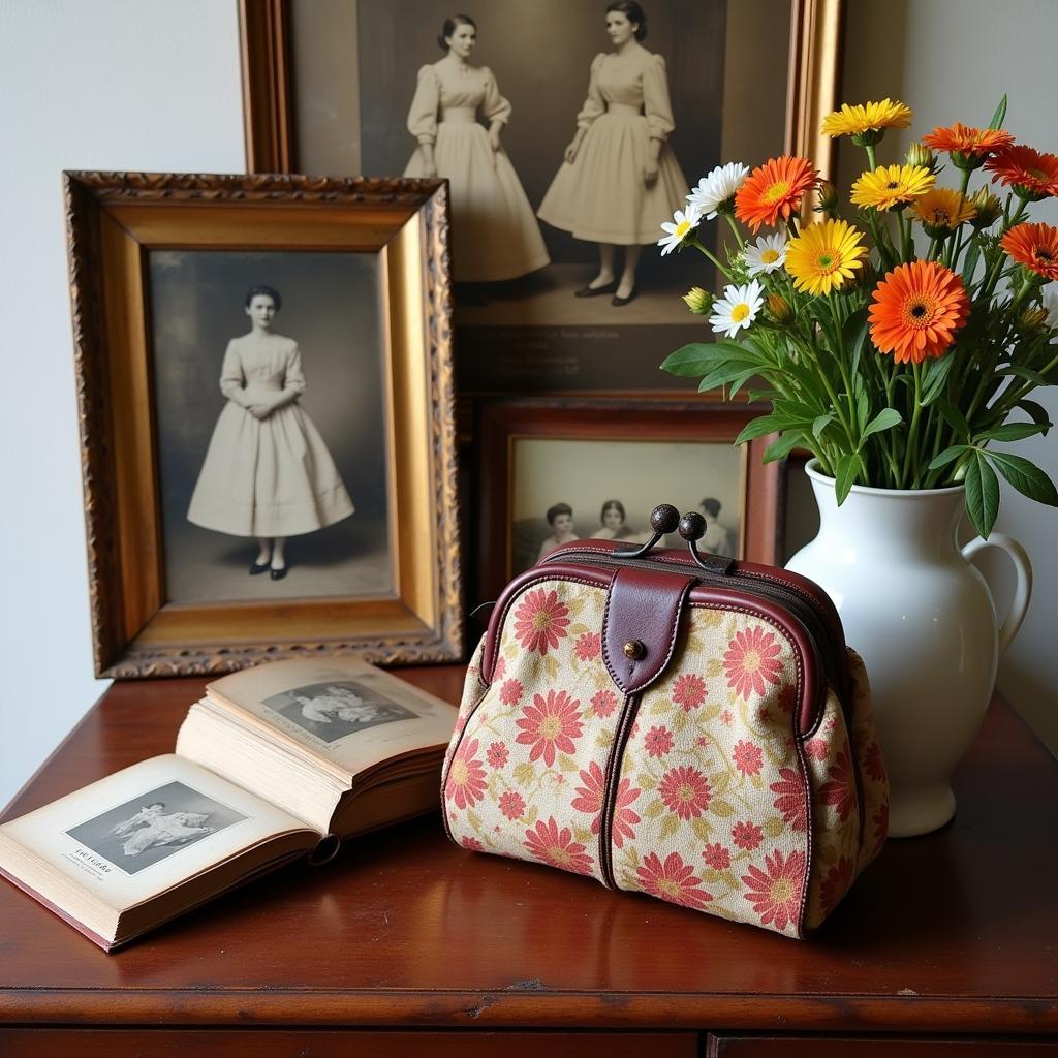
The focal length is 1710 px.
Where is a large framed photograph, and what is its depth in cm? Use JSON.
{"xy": [265, 417], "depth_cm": 123.9}
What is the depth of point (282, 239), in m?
1.215
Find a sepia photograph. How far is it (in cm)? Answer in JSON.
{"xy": [269, 425], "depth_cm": 124.0}
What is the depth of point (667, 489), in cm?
125.8
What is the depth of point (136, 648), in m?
1.238
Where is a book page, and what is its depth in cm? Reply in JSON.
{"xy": [340, 709], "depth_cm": 107.7}
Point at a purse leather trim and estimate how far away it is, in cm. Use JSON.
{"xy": [694, 598], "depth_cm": 92.0}
